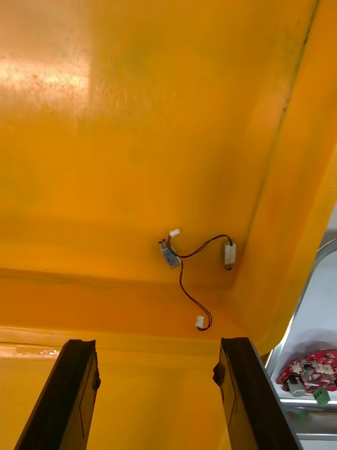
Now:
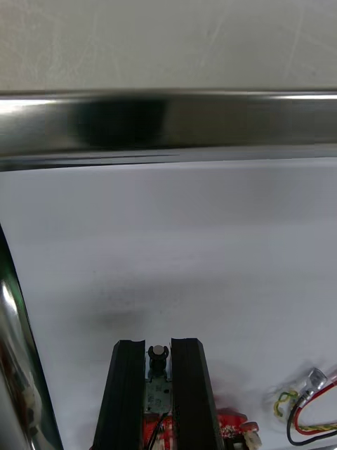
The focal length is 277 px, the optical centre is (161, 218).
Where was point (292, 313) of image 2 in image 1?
out of view
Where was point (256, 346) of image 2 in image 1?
out of view
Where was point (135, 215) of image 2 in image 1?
out of view
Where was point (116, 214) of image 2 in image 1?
out of view
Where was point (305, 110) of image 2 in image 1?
out of view
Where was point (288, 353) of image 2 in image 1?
out of view
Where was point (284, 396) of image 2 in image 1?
out of view
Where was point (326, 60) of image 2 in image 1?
out of view
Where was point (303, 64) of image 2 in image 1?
out of view
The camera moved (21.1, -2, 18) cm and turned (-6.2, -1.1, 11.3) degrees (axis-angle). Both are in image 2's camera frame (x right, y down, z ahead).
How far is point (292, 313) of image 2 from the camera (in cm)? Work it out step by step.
In image 1: out of view, so can't triangulate
Depth by eye ≈ 13.1 cm
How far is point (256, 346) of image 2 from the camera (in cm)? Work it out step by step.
In image 1: out of view, so can't triangulate
Depth by eye ≈ 13.7 cm
